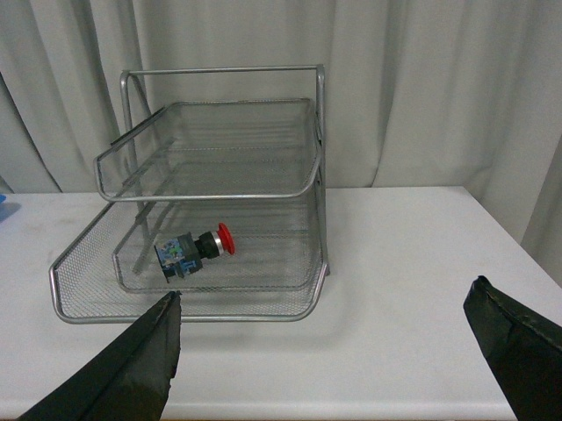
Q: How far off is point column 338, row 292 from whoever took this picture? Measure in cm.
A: around 46.8 centimetres
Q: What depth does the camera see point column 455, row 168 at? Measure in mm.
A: around 687 millimetres
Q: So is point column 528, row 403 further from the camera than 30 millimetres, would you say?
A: yep
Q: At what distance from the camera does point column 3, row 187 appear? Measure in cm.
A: around 75.7 centimetres
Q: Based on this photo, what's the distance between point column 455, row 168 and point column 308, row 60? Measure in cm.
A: around 35.7 centimetres
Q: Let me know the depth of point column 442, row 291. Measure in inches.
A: around 18.2 inches
